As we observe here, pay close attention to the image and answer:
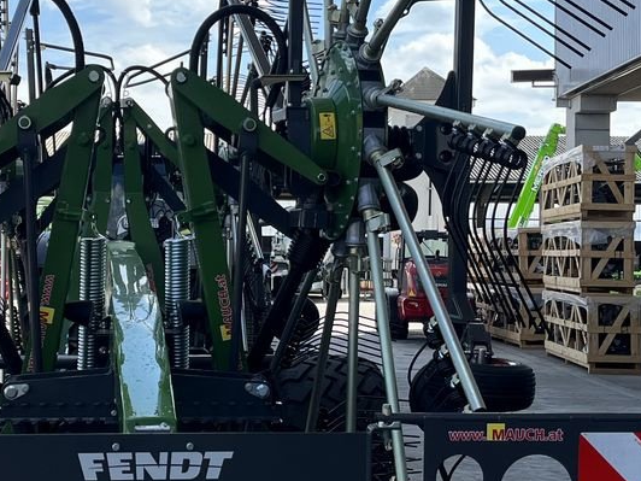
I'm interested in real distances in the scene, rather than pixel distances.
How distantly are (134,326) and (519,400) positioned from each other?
1329mm

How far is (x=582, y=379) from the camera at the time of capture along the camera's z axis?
531 inches

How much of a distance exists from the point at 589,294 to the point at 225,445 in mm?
11506

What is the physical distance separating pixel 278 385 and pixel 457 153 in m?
1.18

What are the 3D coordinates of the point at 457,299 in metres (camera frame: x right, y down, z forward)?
(0.47, 0.20, 4.14)

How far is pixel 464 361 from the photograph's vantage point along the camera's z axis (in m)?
3.51

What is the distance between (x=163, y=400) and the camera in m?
3.47

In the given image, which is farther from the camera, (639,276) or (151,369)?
(639,276)

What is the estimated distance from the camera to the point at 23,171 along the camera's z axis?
392cm

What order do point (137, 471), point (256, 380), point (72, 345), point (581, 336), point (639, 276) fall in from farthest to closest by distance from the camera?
point (639, 276) → point (581, 336) → point (72, 345) → point (256, 380) → point (137, 471)

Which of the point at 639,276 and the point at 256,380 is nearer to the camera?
the point at 256,380

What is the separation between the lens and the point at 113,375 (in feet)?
12.2

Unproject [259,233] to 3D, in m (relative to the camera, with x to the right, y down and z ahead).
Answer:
(-0.30, -0.04, 5.77)

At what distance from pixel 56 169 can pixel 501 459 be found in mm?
1926

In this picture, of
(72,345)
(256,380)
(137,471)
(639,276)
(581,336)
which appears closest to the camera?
(137,471)

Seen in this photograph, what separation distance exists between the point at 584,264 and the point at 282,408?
33.9 feet

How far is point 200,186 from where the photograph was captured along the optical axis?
4106 millimetres

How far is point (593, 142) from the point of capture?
1785 cm

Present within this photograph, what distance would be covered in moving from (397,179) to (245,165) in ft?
2.14

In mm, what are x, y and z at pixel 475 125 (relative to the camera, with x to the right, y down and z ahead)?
(484, -363, 3798)

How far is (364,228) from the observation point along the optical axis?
407 centimetres

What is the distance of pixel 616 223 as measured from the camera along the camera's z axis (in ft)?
46.2

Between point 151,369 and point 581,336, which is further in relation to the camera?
point 581,336
